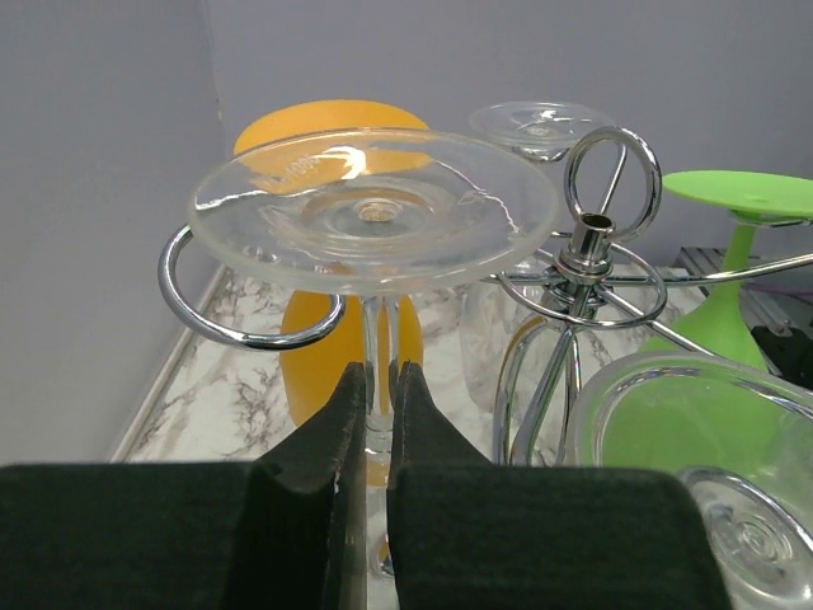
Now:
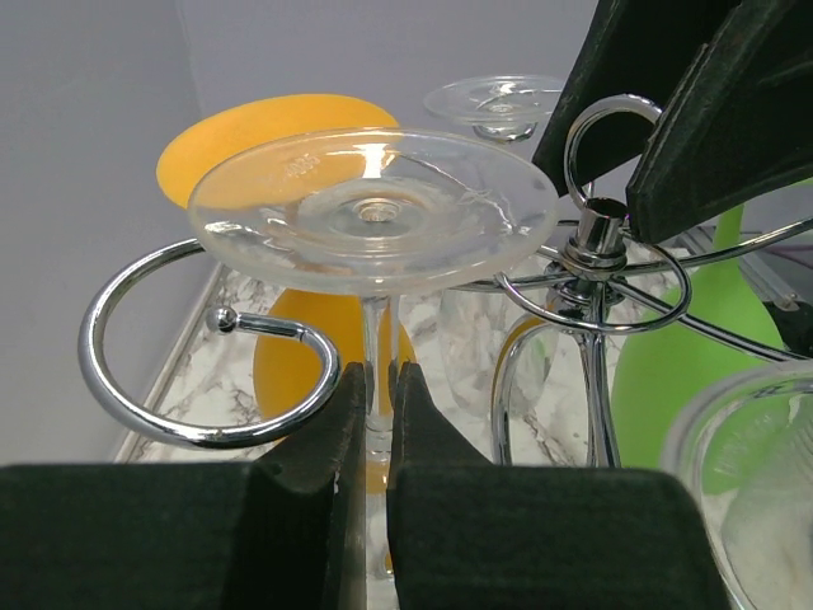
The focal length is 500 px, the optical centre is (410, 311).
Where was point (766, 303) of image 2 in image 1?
[760, 327]
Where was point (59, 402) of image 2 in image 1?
[70, 385]
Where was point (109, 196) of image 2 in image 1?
[129, 187]
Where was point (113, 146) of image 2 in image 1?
[136, 139]
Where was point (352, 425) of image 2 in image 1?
on the gripper
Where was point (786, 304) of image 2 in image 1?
[780, 329]
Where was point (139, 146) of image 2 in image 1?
[159, 139]
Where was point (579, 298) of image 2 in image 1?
moved
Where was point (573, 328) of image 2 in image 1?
moved
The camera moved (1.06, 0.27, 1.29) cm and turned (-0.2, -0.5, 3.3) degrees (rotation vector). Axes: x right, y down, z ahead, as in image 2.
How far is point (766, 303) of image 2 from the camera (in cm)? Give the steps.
Match in image 1: (760, 327)
Lens distortion: small
With the camera's turn undone = (760, 327) rotated by (0.2, 0.5, -3.3) degrees = (767, 305)
Disparity in y = 305 - 303 = 2 px, too small to triangulate
Depth ≈ 66.1 cm
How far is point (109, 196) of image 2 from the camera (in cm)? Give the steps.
Match in image 1: (129, 187)
Lens distortion: small
With the camera's turn undone = (129, 187) rotated by (0.2, 0.5, -3.3) degrees = (128, 202)
Disparity in x = 128 - 109 = 19 px
Pixels from centre = 128 - 410 = -282 px
Depth = (focal length · move right - pixels from centre · move ahead) / disparity = (500 · 1.06 - (-282) · 1.29) / 19 = (530 - (-363.78)) / 19 = 893.78 / 19 = 47.0 cm
